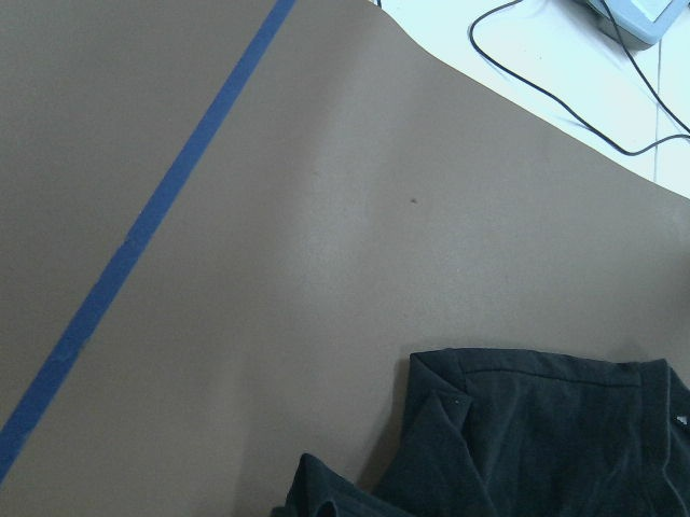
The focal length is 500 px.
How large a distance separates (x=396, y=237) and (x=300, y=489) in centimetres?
14.0

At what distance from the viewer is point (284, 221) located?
0.26 m

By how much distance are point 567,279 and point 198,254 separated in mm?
223

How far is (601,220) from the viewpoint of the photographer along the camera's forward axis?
1.130 feet

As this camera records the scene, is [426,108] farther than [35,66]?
Yes

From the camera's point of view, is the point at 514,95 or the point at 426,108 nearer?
the point at 426,108

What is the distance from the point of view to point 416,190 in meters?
0.30

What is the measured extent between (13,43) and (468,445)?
0.994 feet

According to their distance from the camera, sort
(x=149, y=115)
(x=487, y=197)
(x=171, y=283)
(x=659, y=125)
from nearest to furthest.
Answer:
(x=171, y=283), (x=149, y=115), (x=487, y=197), (x=659, y=125)

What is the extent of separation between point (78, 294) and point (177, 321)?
4.3 cm

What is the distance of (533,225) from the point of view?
0.32 meters

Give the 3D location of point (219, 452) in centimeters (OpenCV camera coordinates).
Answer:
(-5.4, 8.2, 21.4)

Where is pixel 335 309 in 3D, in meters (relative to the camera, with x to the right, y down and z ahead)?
(-0.005, 0.025, 0.255)

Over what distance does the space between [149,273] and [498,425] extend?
19.0 centimetres

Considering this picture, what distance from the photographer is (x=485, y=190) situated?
31.9 cm

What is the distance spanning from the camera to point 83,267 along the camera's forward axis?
8.73 inches

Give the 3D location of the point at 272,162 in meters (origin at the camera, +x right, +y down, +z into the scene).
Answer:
(-0.040, -0.054, 0.273)

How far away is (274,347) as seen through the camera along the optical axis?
23.8 cm

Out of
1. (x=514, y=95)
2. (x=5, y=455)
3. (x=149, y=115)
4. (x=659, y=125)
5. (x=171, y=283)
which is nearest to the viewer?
(x=5, y=455)

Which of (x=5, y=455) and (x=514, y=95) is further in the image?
(x=514, y=95)

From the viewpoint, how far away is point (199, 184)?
25.4 cm

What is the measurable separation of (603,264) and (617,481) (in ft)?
0.44

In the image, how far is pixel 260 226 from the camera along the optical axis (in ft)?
0.84
